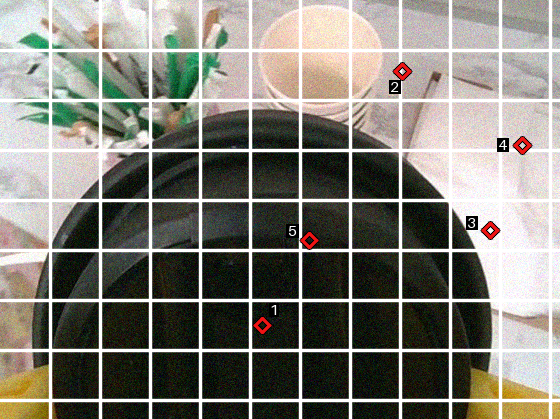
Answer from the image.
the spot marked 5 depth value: 7 centimetres
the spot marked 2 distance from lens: 56 centimetres
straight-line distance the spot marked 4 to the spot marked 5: 46 centimetres
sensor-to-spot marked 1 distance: 9 centimetres
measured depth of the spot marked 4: 47 centimetres
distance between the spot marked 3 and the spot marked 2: 22 centimetres
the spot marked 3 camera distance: 45 centimetres
